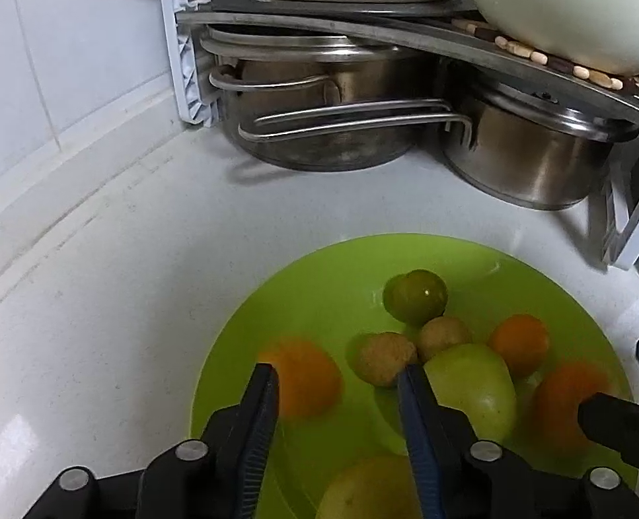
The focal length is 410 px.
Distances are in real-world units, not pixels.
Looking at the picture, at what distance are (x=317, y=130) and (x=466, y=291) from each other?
0.428 ft

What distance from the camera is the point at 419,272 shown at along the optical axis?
20.5 centimetres

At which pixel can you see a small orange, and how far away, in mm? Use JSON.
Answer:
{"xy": [522, 345], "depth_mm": 172}

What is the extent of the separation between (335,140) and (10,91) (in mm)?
257

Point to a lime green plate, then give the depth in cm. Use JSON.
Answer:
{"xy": [482, 260], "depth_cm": 22.7}

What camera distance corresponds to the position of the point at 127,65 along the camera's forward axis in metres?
0.303

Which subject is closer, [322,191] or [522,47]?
[522,47]

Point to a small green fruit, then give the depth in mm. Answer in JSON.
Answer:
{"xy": [415, 294], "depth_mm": 200}

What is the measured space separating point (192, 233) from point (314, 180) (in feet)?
0.339

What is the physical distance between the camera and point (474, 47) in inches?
7.74

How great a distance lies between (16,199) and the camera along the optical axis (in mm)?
246

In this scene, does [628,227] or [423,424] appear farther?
[628,227]

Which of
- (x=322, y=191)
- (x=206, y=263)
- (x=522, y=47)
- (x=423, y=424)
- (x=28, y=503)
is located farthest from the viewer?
(x=322, y=191)

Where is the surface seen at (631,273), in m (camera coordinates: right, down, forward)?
(0.237, 0.009, 0.243)

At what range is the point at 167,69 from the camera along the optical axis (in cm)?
34.4

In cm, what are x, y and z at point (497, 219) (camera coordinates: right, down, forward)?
(13.2, -3.1, 28.2)

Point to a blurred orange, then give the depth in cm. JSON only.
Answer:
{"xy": [306, 379], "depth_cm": 16.9}

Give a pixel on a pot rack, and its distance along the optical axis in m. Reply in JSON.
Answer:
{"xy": [409, 21], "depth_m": 0.227}

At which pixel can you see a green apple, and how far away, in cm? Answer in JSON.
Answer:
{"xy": [476, 385], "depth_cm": 14.1}

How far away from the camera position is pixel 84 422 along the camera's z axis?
0.581 ft

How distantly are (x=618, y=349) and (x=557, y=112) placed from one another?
6.31 inches

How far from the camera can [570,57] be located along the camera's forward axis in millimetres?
177

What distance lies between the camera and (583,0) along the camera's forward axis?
0.143 m
